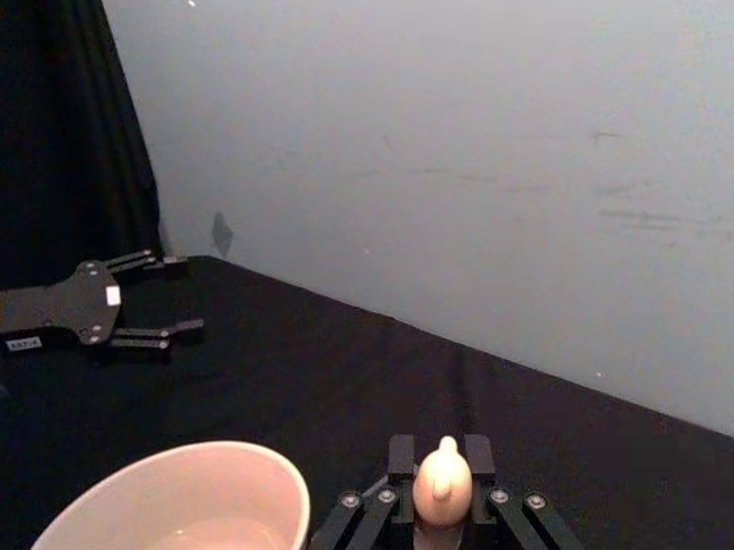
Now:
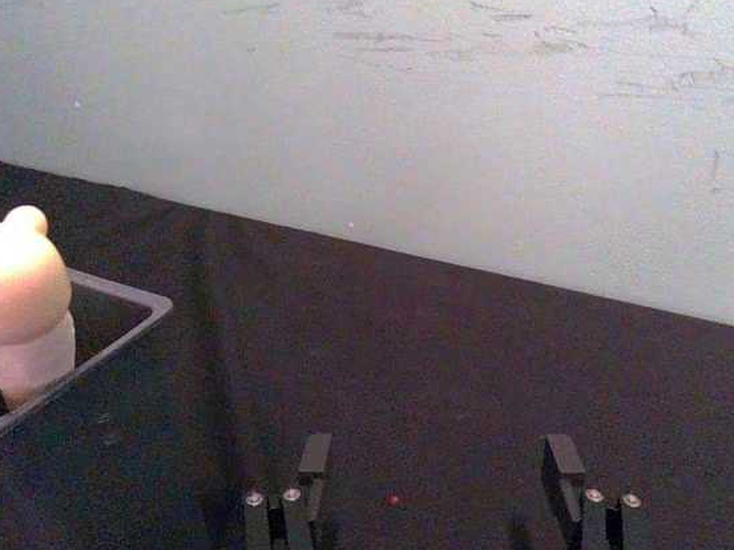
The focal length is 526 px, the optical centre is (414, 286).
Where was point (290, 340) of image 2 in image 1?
[554, 497]
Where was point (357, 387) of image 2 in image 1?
out of view
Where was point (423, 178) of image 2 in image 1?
[680, 342]
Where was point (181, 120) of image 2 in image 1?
[449, 270]
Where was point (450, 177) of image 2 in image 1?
[711, 344]
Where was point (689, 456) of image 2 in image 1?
out of view
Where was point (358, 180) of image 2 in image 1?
[610, 335]
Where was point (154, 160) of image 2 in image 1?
[421, 298]
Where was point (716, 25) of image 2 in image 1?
out of view
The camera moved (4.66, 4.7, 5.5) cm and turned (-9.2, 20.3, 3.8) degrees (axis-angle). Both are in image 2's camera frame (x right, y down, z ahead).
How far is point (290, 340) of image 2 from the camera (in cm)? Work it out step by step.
In image 1: (554, 497)
Lens distortion: small
Corrected for the turn = (554, 497) rotated by (9.2, -20.3, -3.8) degrees = (372, 396)
Shift in x = 372 - 290 = 82 px
Pixels from centre = 372 - 414 = -42 px
Depth = (focal length * move right - pixels from centre * move ahead) / shift = (526 * 4.66 - (-42) * 5.5) / 82 = (2451.16 - (-231)) / 82 = 2682.16 / 82 = 32.7 cm
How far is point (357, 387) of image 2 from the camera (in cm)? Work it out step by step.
In image 1: out of view, so can't triangulate
Estimated depth ~ 29.2 cm
